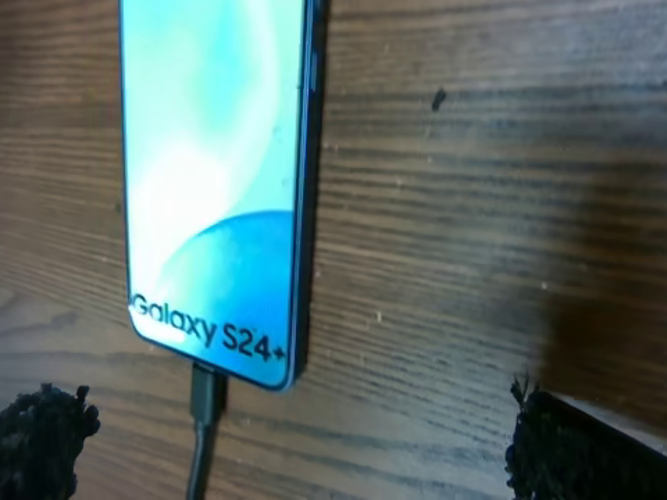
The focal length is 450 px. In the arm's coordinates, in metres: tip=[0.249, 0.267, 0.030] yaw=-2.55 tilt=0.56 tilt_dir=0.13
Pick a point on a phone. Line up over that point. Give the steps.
Phone: at (216, 165)
Going straight down, the gripper lands at: (373, 345)
Gap right in the picture ≈ -0.050 m
Gap up in the picture ≈ 0.051 m
Picture right, in the arm's axes = (cos(yaw), sin(yaw)) = (cos(-2.55), sin(-2.55)) = (-0.830, -0.558)
Picture up, in the arm's axes = (-sin(yaw), cos(yaw)) = (0.558, -0.830)
Move = gap right × picture right + gap up × picture up = -0.050 × (-0.830, -0.558) + 0.051 × (0.558, -0.830) = (0.070, -0.014) m
Target = tip + move = (0.249, 0.267) + (0.070, -0.014) = (0.319, 0.253) m
Length of the move = √(0.070² + (-0.014)²) = 0.071 m
Already lined up (within 0.02 m)? 0.071 ≥ 0.02, so no
